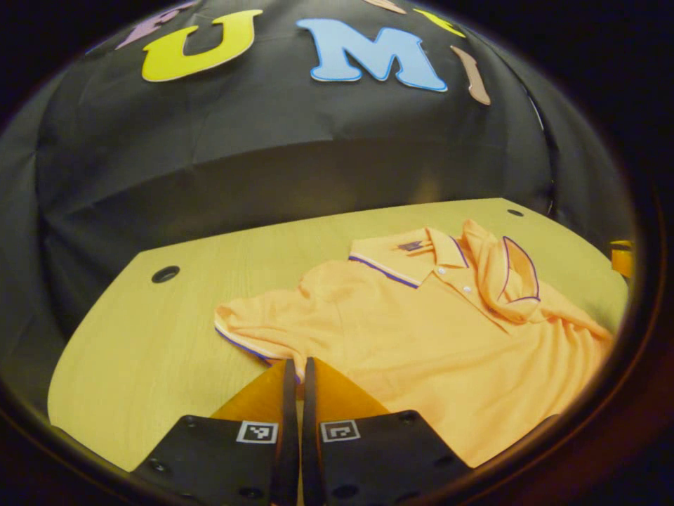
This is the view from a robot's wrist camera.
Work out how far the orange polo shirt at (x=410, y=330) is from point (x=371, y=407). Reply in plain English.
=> About 134 mm, straight-line.
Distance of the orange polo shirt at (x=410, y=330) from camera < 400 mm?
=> yes
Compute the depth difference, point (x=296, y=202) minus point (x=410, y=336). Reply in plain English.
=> Roughly 339 mm.
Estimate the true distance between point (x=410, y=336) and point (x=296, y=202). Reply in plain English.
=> Looks like 444 mm.
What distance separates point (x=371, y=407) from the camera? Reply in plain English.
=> I'd estimate 80 mm.
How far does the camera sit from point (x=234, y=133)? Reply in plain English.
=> Roughly 403 mm.
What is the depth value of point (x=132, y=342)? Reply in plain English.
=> That's 173 mm.
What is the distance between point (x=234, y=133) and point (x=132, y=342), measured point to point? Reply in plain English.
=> Looks like 502 mm.
